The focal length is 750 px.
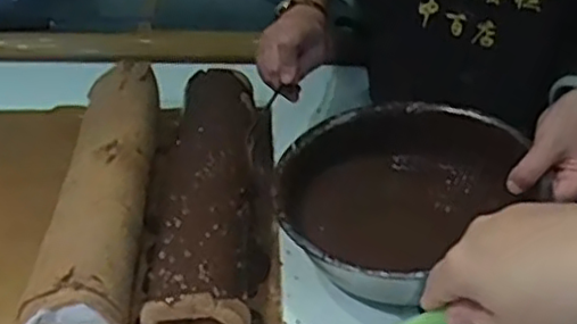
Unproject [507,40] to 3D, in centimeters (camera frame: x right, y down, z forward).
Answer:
(21.6, -12.1, 73.0)

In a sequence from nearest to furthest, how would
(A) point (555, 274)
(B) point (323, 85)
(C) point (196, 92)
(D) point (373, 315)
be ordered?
(A) point (555, 274) < (D) point (373, 315) < (C) point (196, 92) < (B) point (323, 85)

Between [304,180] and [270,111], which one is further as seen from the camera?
[270,111]

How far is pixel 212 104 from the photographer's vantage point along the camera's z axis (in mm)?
819

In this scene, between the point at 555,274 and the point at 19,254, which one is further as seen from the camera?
the point at 19,254

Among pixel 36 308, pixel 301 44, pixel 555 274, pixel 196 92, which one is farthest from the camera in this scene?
pixel 196 92

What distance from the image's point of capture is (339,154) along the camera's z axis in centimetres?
78.6

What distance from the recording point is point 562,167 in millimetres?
656

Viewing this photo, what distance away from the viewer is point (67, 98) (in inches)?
37.35

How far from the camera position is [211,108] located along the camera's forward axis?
0.81 m

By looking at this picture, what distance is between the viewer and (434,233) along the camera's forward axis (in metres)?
0.80

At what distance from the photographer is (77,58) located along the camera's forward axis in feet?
3.46

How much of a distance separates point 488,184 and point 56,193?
42.9cm

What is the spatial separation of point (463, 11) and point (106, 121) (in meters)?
0.39

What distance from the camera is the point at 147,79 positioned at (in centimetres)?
86.5

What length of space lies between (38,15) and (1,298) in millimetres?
634

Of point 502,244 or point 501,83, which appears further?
point 501,83

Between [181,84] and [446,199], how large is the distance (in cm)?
36.5

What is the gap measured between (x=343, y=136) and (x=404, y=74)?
118mm

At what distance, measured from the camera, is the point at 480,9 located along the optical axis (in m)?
0.73

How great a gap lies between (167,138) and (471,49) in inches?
13.43

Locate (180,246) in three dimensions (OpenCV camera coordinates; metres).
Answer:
(-0.092, 0.072, 0.643)

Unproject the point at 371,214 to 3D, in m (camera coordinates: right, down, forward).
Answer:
(0.091, 0.057, 0.814)
